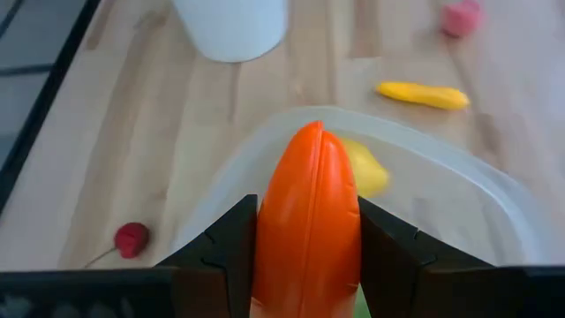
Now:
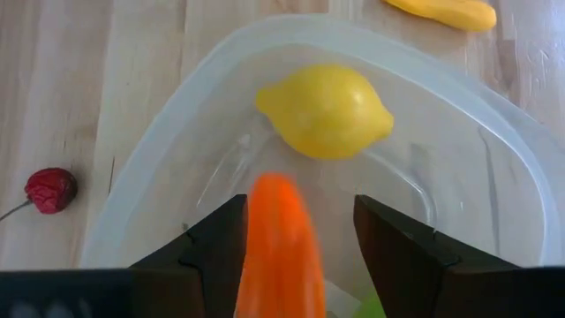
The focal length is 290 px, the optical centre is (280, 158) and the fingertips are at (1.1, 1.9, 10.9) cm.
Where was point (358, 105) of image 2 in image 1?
[359, 164]
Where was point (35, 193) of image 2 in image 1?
[120, 240]
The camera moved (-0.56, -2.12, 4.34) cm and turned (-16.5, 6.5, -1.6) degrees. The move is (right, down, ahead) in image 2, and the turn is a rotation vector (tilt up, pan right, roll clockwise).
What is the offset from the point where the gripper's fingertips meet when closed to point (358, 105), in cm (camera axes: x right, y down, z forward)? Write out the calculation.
Match in image 1: (359, 164)
Lens distortion: small
Without the rotation = (359, 164) rotated by (16.5, -6.5, 1.6) degrees = (327, 81)
Parallax in x = 327 - 358 = -31 px
Pixels from centre = 327 - 280 = 47 px
Depth = (focal length * move right - pixels from centre * move ahead) / parallax = (290 * (-0.56) - 47 * 4.34) / (-31) = (-162.4 - 203.98) / (-31) = -366.38 / (-31) = 11.8 cm
Right of the camera = (x - centre x) * depth / focal length = (358 - 280) * 11.8 / 290 = 3.2 cm
Down from the camera = (y - centre y) * depth / focal length = (105 - 158) * 11.8 / 290 = -2.2 cm
Offset = (right, down, depth) - fingertips = (3.2, -2.2, 11.8) - (1.1, 1.9, 10.9) = (2.1, -4.1, 0.9) cm
If I closed now, would that point be between the fingertips? no
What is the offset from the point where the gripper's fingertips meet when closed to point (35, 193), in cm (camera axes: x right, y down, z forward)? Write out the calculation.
Match in image 1: (120, 240)
Lens distortion: small
Without the rotation = (120, 240) rotated by (16.5, -6.5, 1.6) degrees = (80, 152)
Parallax in x = 80 - 35 = 45 px
Pixels from centre = 80 - 280 = -200 px
Depth = (focal length * move right - pixels from centre * move ahead) / parallax = (290 * (-0.56) - (-200) * 4.34) / 45 = (-162.4 - (-868)) / 45 = 705.6 / 45 = 15.7 cm
Right of the camera ≈ -13.5 cm
Down from the camera ≈ 1.9 cm
Offset = (right, down, depth) - fingertips = (-13.5, 1.9, 15.7) - (1.1, 1.9, 10.9) = (-14.6, 0.0, 4.8) cm
If I closed now, would that point be between the fingertips? no
